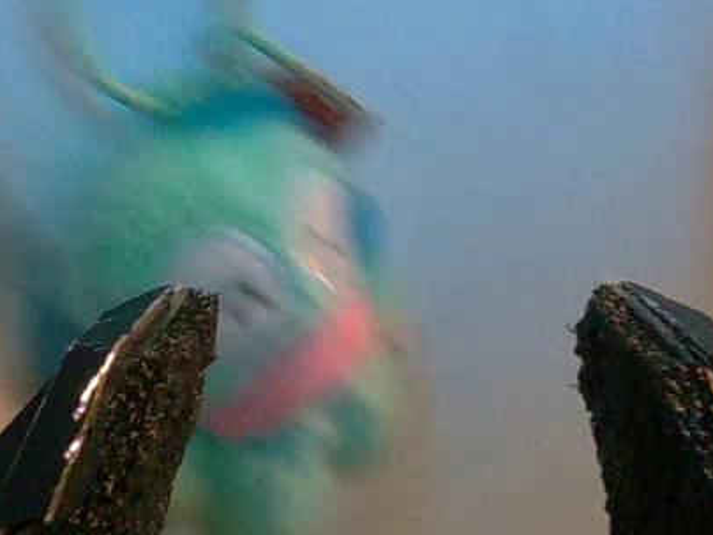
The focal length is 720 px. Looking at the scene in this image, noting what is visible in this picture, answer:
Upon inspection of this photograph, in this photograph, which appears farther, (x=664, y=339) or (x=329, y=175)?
(x=329, y=175)

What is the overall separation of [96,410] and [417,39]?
12.1 cm

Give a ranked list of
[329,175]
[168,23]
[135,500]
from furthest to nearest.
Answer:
1. [329,175]
2. [168,23]
3. [135,500]

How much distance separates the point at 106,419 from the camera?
7.9 cm

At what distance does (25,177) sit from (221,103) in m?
0.041

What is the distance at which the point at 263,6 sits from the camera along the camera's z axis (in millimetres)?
144

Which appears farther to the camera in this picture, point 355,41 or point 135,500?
point 355,41

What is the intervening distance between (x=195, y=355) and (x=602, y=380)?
59 mm

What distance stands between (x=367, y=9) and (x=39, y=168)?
0.256 feet

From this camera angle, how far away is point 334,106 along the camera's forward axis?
0.522 ft

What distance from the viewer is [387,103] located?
0.549 feet

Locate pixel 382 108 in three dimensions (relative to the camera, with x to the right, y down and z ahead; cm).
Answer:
(0.6, -3.7, 16.7)

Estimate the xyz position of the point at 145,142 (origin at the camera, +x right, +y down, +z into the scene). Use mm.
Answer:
(-42, -25, 138)

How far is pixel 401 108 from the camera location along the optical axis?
17.0 cm

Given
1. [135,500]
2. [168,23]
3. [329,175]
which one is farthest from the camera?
[329,175]

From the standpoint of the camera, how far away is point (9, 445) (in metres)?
0.075

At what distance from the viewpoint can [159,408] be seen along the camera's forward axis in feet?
0.307

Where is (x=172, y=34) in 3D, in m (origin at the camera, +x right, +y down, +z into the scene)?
(-0.036, -0.046, 0.137)

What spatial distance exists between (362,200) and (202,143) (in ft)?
0.139

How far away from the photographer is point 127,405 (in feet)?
0.275

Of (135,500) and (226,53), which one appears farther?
(226,53)

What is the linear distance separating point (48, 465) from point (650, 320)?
0.242 ft

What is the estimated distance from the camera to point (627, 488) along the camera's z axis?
0.312 feet
